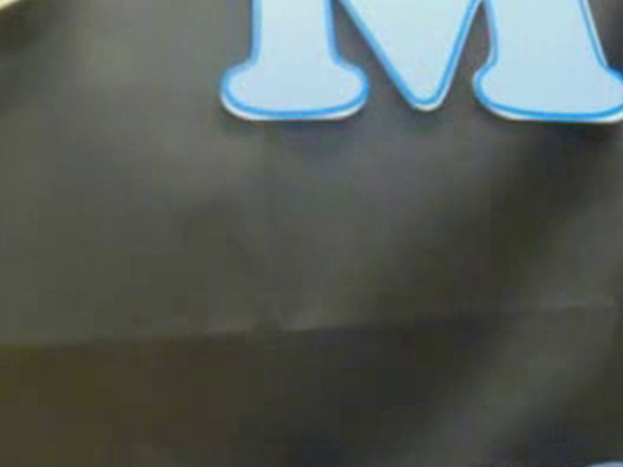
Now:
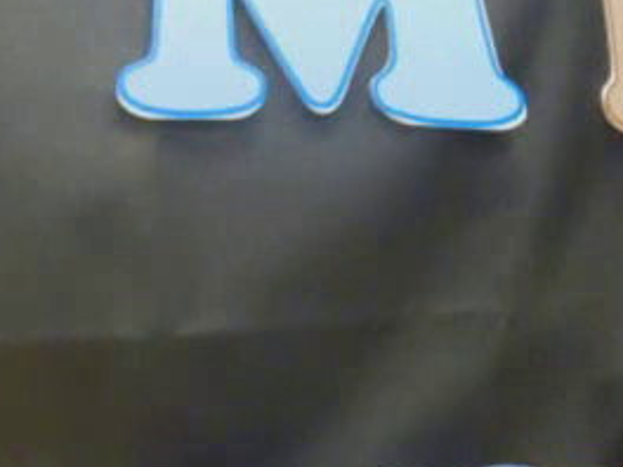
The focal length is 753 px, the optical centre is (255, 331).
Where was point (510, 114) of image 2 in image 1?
[617, 106]
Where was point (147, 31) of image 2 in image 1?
[248, 34]
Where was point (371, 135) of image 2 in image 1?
[476, 131]
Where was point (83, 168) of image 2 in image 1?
[191, 170]
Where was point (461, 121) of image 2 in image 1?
[567, 114]
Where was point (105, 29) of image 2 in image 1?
[206, 33]
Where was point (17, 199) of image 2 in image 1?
[128, 201]
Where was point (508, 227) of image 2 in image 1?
[618, 221]
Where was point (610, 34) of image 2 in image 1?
out of view
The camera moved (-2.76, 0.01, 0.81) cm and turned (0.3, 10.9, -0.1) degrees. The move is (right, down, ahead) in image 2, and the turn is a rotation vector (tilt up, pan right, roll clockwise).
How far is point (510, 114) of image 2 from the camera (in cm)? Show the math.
In image 1: (617, 106)
Lens distortion: too large to triangulate
Depth by eye ≈ 66.1 cm
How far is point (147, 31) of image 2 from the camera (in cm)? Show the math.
In image 1: (248, 34)
Lens distortion: too large to triangulate
Depth by eye ≈ 57.3 cm
